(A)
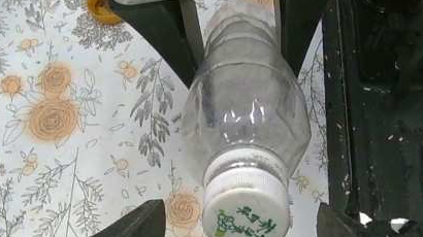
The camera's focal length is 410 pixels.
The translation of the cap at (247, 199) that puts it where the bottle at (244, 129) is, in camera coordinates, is 0.1 cm left, 2.4 cm up and 2.4 cm forward.
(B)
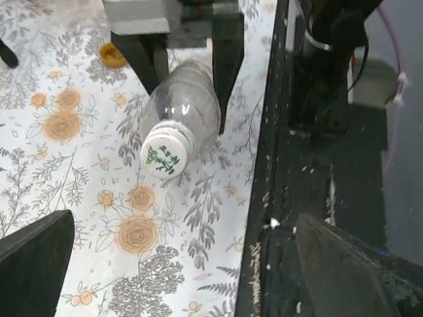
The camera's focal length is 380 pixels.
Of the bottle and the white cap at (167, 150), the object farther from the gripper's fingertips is the bottle.
